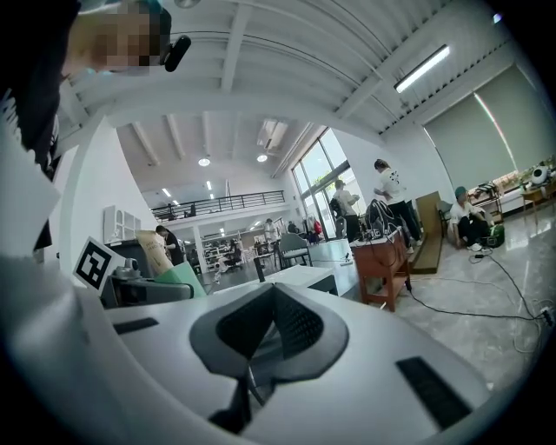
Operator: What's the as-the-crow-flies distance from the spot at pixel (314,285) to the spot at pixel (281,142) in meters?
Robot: 6.7m
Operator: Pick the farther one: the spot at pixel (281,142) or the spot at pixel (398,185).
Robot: the spot at pixel (281,142)
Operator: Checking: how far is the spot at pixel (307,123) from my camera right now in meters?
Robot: 4.4m
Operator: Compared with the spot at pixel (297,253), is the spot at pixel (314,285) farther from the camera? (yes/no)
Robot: no
